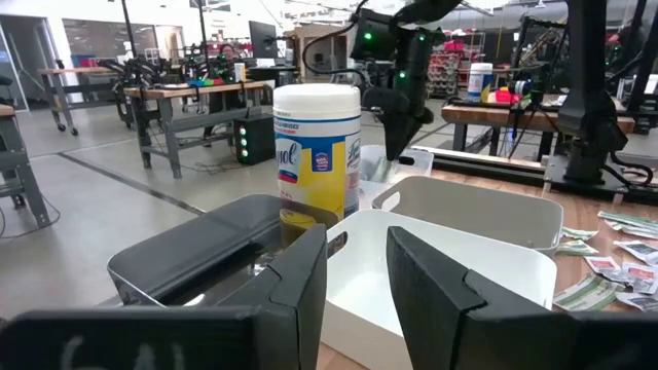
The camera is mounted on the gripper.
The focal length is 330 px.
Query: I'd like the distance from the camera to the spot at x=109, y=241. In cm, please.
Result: 205.7
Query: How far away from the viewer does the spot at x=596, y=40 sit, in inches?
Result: 21.2
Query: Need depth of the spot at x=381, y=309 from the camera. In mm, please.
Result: 351
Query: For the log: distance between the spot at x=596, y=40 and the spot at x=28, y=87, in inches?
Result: 276.6
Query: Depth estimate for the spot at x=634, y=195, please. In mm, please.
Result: 582
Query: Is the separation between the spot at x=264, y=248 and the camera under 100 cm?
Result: yes
